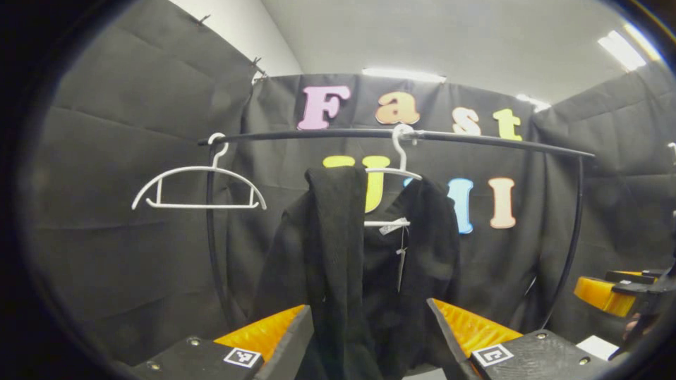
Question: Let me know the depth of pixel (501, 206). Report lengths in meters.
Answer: Around 0.879 meters.

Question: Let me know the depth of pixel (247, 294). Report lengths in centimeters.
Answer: Around 107.9 centimeters.

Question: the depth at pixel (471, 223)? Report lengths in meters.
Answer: Around 0.948 meters.

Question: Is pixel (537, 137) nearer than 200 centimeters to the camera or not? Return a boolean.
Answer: True

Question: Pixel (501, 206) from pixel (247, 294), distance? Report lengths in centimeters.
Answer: Around 145.2 centimeters.

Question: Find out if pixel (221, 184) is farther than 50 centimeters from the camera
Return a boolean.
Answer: True

